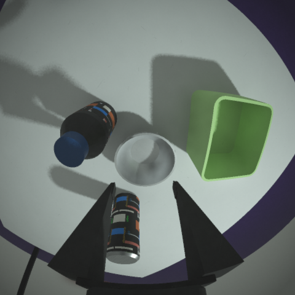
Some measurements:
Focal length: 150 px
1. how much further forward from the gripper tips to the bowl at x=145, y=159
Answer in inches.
3.2 inches
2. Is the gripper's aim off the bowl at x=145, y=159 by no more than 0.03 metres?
yes
